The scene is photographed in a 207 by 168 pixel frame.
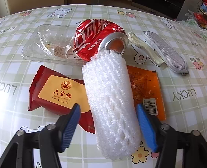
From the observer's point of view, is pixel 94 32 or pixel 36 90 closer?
pixel 36 90

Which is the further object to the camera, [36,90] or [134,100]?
[134,100]

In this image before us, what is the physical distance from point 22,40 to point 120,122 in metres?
0.34

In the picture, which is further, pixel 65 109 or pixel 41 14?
pixel 41 14

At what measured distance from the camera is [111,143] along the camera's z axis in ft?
0.32

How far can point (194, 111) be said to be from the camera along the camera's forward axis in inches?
7.58

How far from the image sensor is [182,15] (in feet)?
4.45

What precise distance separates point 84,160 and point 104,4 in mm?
1911

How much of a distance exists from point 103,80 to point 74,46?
0.415ft

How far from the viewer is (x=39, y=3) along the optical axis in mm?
513

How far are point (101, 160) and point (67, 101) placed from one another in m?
0.10

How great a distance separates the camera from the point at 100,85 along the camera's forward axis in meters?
0.12

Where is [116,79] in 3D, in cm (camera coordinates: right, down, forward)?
(1.3, -0.5, 11.8)

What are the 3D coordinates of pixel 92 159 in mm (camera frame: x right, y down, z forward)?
(-17, 111, 140)

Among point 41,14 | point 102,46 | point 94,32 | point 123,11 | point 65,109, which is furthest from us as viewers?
point 123,11

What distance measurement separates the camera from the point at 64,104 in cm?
14.3

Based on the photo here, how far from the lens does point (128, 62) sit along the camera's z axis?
244 mm

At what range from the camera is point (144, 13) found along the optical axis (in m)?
0.43

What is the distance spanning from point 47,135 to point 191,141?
0.10m

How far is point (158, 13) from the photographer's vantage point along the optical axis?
5.329 ft

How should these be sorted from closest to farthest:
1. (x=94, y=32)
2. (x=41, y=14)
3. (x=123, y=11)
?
(x=94, y=32)
(x=41, y=14)
(x=123, y=11)

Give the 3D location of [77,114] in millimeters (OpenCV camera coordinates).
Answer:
(-25, 30, 107)

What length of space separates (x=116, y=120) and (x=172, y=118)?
149mm
